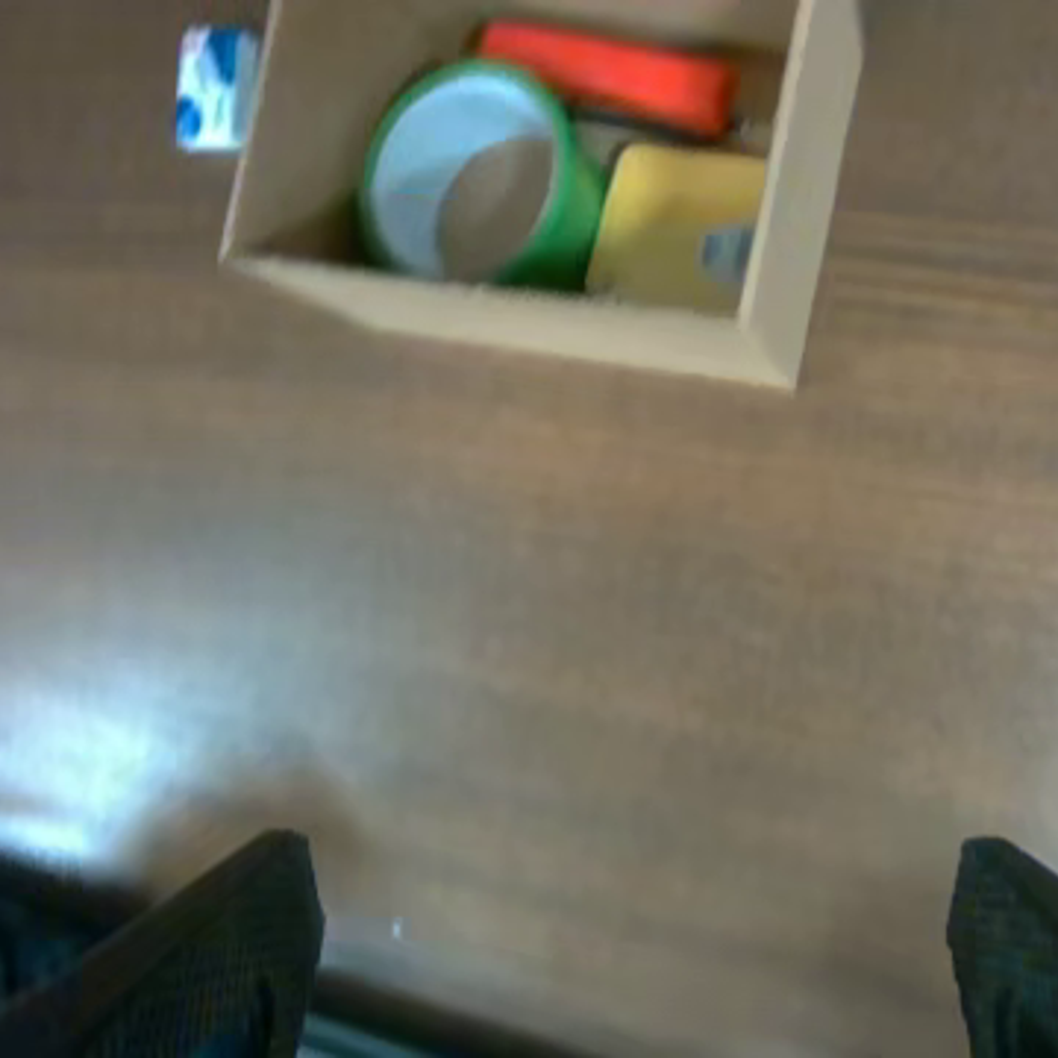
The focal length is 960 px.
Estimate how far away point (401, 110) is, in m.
0.368
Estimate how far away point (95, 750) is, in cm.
46.5
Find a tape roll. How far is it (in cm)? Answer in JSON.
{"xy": [480, 192], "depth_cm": 41.2}
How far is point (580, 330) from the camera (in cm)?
33.2
